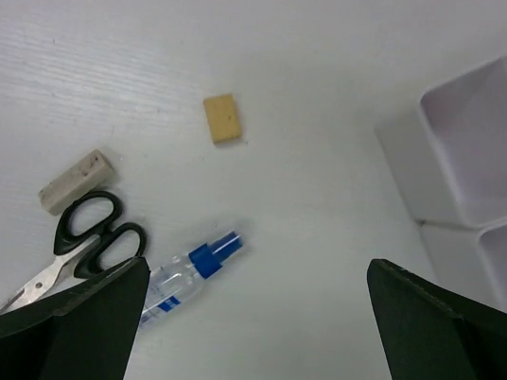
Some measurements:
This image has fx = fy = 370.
Work out how long the speckled beige eraser located at (x=94, y=169) is.
A) 4 in B) 6 in C) 2 in D) 1 in

C)

Depth to the speckled beige eraser located at (x=94, y=169), please.
A) 6 in B) 10 in

B)

Quick one: is the speckled beige eraser located at (x=94, y=169) under 2 in wide?
A) No B) Yes

B)

